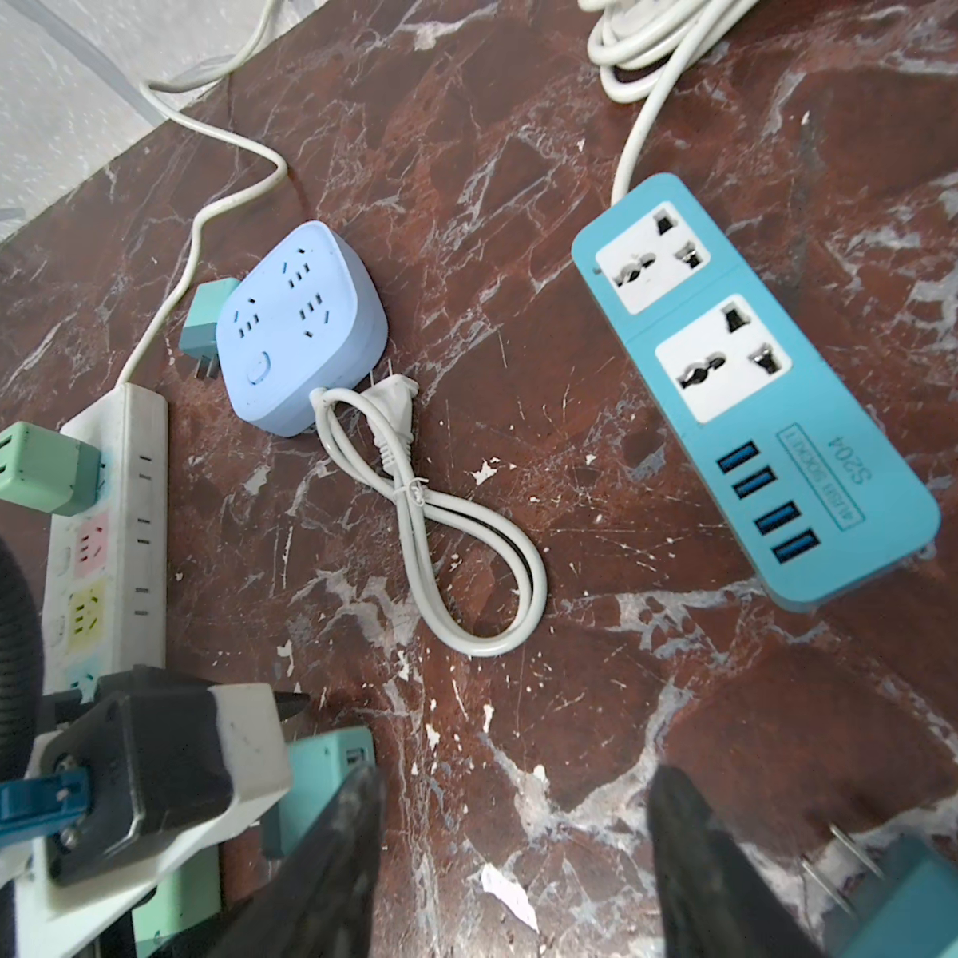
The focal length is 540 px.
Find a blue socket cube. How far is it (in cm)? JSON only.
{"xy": [301, 332], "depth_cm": 29.3}
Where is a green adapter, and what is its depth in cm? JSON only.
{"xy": [39, 473], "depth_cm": 31.8}
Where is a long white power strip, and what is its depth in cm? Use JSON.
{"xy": [117, 513], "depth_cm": 33.3}
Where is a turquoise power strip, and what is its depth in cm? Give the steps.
Location: (748, 389)
Endpoints: (597, 218), (874, 573)
Apparent size = sqrt((874 - 597)^2 + (573 - 218)^2) = 450 px
Physical size ≈ 15.7 cm
Depth = focal length * physical size / apparent size = 540 * 15.7 / 450 = 18.8 cm
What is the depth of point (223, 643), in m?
0.305
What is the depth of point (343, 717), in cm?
25.6
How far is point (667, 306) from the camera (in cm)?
20.0
